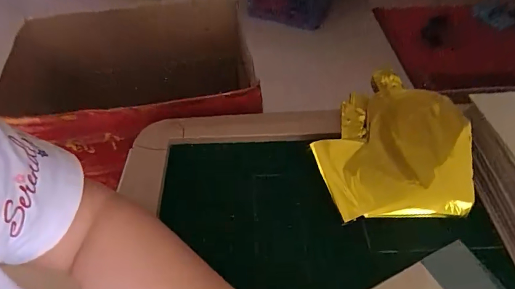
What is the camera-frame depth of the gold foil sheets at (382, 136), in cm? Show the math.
Opposite edges: (309, 145), (471, 145)
Actual size across the view ≈ 18.9 cm
Size in pixels = 471 − 309 = 162 px
Focal length ≈ 380 px
Depth = focal length × actual size ÷ size in pixels = 380 × 18.9 ÷ 162 = 44.3 cm
